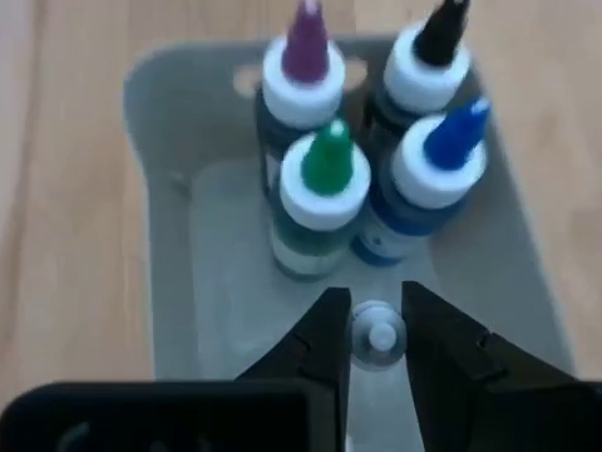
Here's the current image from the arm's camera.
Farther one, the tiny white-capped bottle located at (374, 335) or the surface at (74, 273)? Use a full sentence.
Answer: Of the tiny white-capped bottle located at (374, 335) and the surface at (74, 273), the more distant from the viewpoint is the surface at (74, 273).
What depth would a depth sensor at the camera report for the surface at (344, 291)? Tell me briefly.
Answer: The surface at (344, 291) sits 3.9 inches from the camera.
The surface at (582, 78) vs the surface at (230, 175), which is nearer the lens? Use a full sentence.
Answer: For the surface at (582, 78) versus the surface at (230, 175), closer to the camera is the surface at (230, 175).
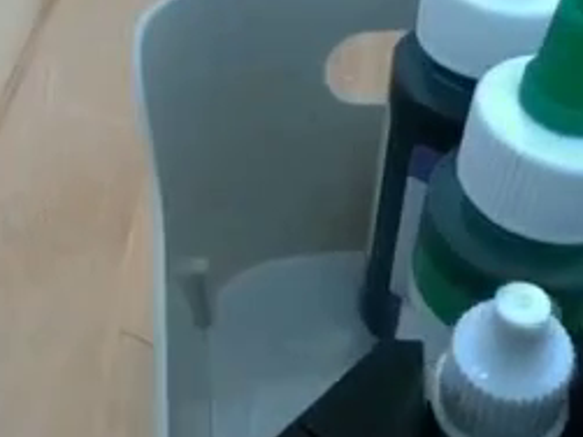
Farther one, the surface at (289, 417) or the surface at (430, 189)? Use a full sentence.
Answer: Of the surface at (289, 417) and the surface at (430, 189), the more distant from the viewpoint is the surface at (289, 417).
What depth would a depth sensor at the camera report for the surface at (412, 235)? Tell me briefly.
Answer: The surface at (412, 235) sits 6.1 inches from the camera.
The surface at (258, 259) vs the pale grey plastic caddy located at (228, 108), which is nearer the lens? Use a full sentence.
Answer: For the surface at (258, 259) versus the pale grey plastic caddy located at (228, 108), closer to the camera is the pale grey plastic caddy located at (228, 108).
